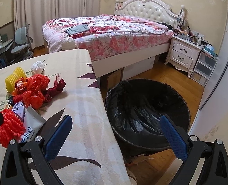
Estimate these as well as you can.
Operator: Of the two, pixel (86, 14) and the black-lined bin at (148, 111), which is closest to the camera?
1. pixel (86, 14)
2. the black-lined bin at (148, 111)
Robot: 2. the black-lined bin at (148, 111)
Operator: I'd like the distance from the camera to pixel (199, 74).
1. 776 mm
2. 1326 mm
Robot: 2. 1326 mm
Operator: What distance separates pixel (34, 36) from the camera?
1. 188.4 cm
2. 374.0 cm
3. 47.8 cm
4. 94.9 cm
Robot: 1. 188.4 cm
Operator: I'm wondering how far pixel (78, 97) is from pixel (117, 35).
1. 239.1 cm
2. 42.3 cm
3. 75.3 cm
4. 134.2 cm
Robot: 3. 75.3 cm
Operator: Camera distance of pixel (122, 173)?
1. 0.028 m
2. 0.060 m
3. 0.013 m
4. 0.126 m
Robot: 4. 0.126 m
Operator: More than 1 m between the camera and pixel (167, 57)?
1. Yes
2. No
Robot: 1. Yes
